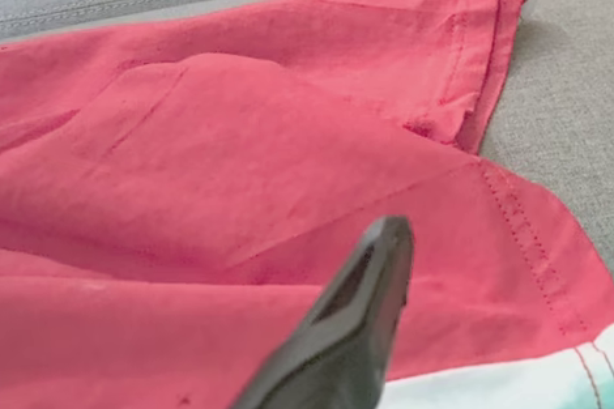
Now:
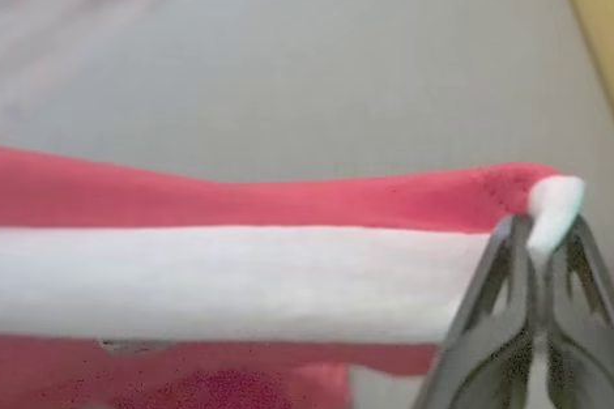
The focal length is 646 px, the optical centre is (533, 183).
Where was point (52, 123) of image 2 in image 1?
out of view
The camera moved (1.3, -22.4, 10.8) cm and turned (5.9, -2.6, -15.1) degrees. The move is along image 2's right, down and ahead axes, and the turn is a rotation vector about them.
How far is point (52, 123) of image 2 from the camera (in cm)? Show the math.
Same point in image 1: out of view, so can't triangulate
Depth by eye ≈ 52.3 cm
